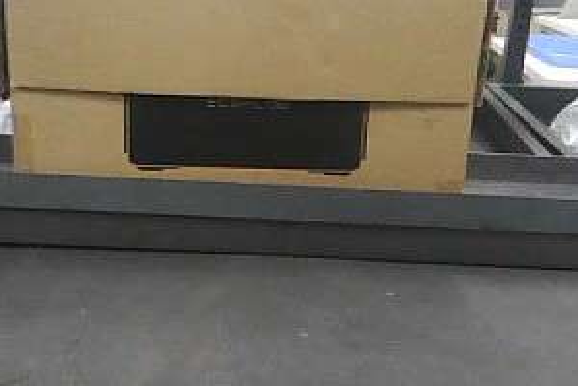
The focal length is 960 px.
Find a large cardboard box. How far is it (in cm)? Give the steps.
Pixel: (171, 59)
Opposite edges: (7, 50), (479, 71)
Size in pixels = √((479 − 7)² + (71 − 50)²) = 472 px
Actual size ≈ 45.0 cm
Depth = focal length × actual size ÷ size in pixels = 960 × 45.0 ÷ 472 = 91.5 cm
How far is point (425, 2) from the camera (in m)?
0.901
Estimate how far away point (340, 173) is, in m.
0.961
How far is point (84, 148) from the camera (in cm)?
93.8
